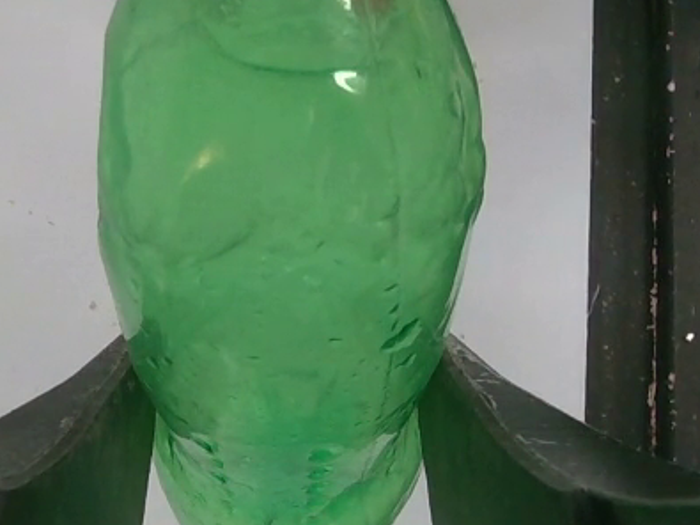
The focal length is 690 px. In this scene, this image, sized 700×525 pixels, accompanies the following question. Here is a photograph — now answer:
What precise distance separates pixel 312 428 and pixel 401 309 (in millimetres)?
26

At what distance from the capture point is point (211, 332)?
0.094m

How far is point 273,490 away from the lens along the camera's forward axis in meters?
0.122

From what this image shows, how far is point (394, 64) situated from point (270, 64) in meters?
0.015

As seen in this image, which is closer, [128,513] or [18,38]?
[128,513]

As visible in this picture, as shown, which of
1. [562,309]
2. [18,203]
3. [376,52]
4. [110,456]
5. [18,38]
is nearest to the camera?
[376,52]

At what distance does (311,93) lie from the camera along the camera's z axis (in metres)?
0.078

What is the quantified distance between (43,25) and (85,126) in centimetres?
8.0

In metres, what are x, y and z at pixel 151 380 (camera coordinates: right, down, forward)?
(-0.032, 0.019, 0.109)

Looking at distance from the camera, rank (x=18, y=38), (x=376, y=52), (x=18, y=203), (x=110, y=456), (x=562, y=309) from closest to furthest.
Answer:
(x=376, y=52) < (x=110, y=456) < (x=562, y=309) < (x=18, y=203) < (x=18, y=38)

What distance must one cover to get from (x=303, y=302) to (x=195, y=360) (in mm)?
20

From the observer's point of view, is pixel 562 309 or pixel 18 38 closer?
pixel 562 309

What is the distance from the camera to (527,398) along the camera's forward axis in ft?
0.345

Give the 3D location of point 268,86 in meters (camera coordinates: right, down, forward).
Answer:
(-0.009, -0.020, 0.077)

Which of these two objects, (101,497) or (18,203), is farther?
(18,203)

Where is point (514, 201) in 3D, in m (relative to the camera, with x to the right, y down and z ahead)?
(0.077, -0.029, 0.334)

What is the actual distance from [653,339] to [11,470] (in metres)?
0.292

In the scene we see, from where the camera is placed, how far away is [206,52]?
7.5cm

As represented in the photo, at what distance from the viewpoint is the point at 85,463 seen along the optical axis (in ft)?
0.293

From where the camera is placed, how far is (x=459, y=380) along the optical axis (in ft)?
0.374

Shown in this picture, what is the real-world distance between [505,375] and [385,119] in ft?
0.833

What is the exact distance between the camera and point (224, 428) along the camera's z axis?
0.108 m

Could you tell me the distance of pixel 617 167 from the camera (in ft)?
1.084
